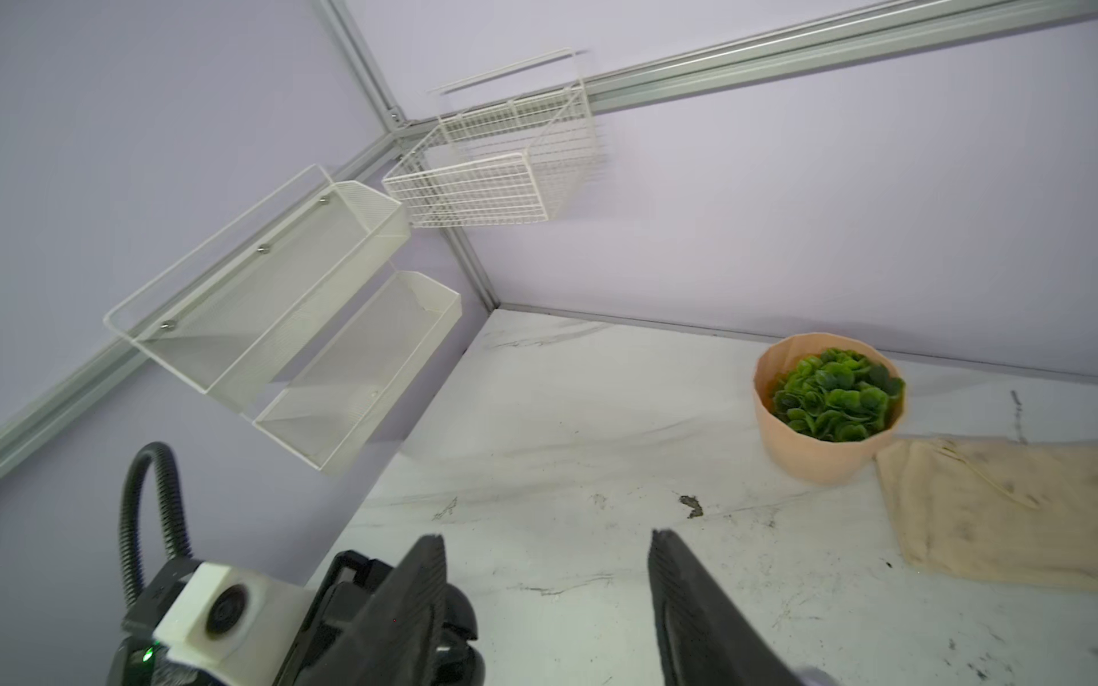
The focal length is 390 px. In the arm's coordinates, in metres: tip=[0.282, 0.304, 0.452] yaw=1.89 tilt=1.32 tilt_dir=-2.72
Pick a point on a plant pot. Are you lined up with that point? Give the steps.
Plant pot: at (818, 461)
Where the gripper would land if lowered straight down: below the picture
Offset right in the picture: about 0.177 m
Offset up in the picture: about 0.178 m
Picture right, in the arm's axes = (cos(yaw), sin(yaw)) = (cos(1.89), sin(1.89)) = (-0.314, 0.949)
Picture up, in the arm's axes = (-sin(yaw), cos(yaw)) = (-0.949, -0.314)
Move = offset right * picture right + offset up * picture up = 0.177 * (-0.314, 0.949) + 0.178 * (-0.949, -0.314) = (-0.224, 0.112) m
New position = tip + move = (0.282, 0.304) + (-0.224, 0.112) = (0.058, 0.416) m
Length of the move = sqrt((-0.224)^2 + 0.112^2) = 0.250 m
Lined up (within 0.02 m)? 0.250 >= 0.02, so no
